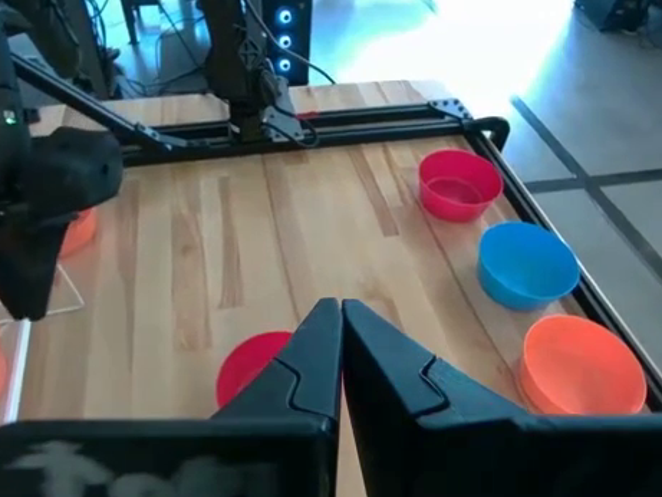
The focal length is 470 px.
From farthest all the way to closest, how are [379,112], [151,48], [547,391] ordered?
[151,48] → [379,112] → [547,391]

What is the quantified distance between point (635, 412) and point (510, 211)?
0.319 m

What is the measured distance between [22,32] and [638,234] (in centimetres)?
223.3

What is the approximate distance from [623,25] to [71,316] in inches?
152.54

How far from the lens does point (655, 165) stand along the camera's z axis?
7.568ft

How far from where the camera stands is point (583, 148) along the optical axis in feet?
7.747

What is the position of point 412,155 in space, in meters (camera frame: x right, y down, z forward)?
(0.132, -0.151, 0.770)

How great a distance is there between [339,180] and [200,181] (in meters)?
0.210

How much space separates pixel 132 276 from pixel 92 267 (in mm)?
55

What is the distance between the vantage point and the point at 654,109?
2.641 metres

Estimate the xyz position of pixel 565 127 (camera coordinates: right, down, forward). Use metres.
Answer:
(1.213, -0.631, 2.477)

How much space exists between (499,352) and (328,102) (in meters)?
0.515

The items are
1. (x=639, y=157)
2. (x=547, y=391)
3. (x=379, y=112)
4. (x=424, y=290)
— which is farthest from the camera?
(x=639, y=157)

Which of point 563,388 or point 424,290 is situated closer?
point 563,388

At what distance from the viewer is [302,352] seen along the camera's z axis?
3.10 inches

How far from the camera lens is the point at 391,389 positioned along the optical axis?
72 millimetres

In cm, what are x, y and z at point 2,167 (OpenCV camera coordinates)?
(-20.8, -5.1, 28.3)

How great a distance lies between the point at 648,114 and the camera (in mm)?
2605

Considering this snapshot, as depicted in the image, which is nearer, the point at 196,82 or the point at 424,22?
the point at 196,82

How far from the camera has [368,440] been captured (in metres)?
0.087

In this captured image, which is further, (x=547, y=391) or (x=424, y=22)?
(x=424, y=22)

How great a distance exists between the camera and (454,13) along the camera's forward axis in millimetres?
3327

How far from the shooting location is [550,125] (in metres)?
2.480
